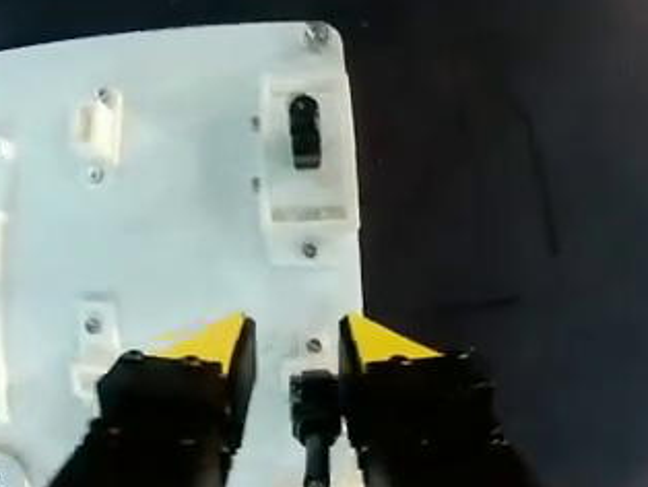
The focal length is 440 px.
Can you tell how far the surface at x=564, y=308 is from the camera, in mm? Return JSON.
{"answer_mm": 157}
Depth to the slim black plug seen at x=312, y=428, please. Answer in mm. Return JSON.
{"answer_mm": 100}
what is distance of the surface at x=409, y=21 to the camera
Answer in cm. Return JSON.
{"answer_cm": 16.5}
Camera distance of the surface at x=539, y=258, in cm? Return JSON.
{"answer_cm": 15.8}
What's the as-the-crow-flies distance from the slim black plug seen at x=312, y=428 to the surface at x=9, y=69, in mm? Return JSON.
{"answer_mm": 189}
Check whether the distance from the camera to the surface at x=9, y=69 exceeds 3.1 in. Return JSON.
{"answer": true}
